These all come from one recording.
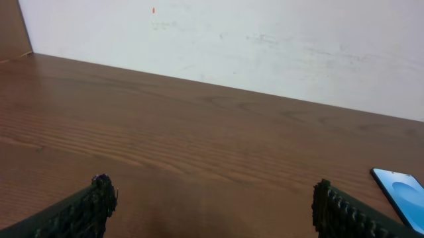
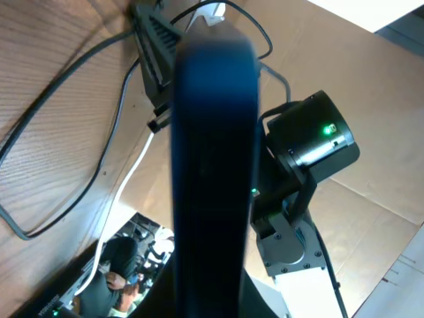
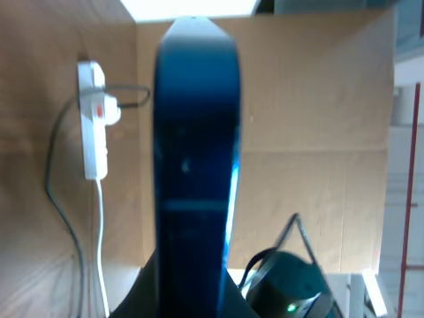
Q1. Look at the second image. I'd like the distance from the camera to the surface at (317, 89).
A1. 857 mm.

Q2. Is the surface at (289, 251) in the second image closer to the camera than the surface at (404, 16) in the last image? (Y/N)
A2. Y.

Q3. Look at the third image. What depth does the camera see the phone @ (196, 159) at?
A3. 48 mm.

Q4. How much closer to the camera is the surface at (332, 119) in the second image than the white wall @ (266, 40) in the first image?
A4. 305 mm.

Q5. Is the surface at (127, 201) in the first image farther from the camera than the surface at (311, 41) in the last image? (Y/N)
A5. N.

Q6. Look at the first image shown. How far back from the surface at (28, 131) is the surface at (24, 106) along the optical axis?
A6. 51 mm.

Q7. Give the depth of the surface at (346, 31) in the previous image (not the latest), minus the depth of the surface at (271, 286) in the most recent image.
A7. 551 mm.

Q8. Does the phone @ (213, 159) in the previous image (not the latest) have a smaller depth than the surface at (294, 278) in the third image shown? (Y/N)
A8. Y.

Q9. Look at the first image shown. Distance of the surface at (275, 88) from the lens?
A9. 600 mm.

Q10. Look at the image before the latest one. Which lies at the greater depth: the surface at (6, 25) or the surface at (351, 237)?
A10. The surface at (351, 237).

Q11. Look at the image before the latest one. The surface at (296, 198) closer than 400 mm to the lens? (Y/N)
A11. Y.

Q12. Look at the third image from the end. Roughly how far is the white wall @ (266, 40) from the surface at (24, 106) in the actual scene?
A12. 527 mm.

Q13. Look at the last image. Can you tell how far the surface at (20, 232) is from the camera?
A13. 323 mm.

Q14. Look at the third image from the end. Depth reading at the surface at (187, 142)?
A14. 374 mm.

